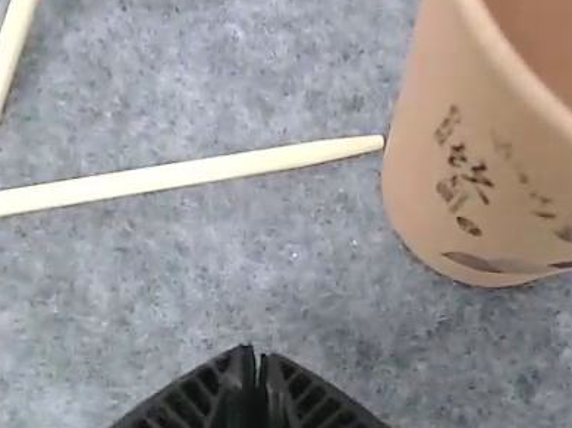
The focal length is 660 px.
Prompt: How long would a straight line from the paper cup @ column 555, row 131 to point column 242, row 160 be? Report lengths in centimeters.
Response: 10.1 cm

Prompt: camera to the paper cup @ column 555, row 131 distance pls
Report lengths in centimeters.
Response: 7.4 cm

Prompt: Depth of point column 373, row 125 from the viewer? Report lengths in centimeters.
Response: 17.3 cm

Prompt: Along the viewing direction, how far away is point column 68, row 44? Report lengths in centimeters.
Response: 17.7 cm

